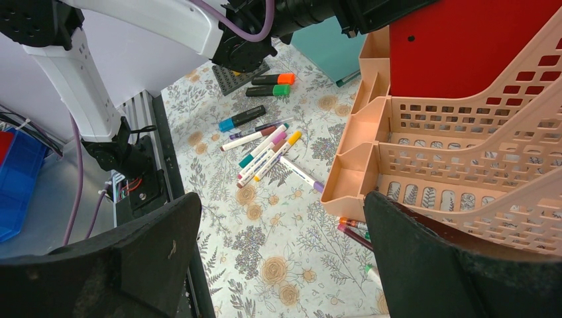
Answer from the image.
the peach file rack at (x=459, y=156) offset from gripper (L/R) - Right by 20.8 centimeters
